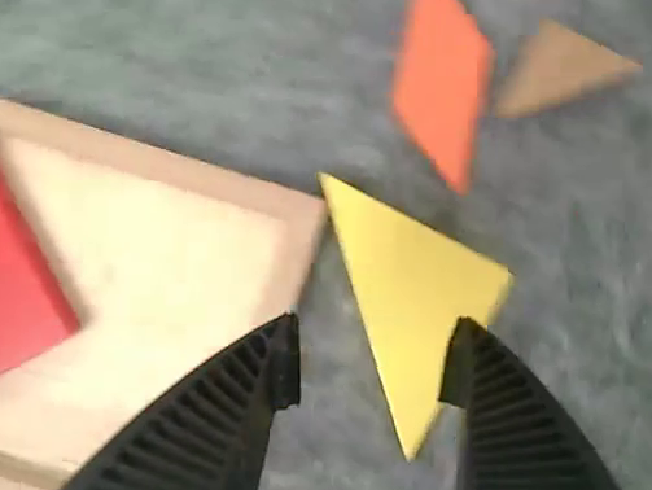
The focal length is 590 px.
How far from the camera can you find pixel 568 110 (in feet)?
0.630

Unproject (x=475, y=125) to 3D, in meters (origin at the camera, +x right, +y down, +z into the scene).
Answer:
(0.048, -0.039, 0.190)

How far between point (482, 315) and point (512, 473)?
10.4cm

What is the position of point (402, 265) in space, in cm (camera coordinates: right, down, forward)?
(2.4, 0.6, 18.6)

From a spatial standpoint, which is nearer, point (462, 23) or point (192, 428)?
point (192, 428)

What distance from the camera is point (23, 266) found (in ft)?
0.606

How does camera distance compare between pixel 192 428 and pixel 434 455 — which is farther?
pixel 434 455

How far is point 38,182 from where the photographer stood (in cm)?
19.0

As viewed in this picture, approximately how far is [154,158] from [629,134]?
0.153 metres

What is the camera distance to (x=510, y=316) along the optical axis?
0.634 feet

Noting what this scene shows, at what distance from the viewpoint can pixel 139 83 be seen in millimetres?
192

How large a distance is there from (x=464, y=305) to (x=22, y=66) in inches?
6.37

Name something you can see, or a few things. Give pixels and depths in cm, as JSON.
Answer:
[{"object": "brown triangle", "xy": [556, 68], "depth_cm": 19.0}, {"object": "orange parallelogram", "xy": [442, 70], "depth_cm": 18.5}, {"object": "yellow triangle", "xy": [415, 288], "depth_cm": 18.6}]

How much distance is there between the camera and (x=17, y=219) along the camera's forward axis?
0.187 m

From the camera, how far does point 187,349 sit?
19.2 centimetres

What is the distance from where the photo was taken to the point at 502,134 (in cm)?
19.2
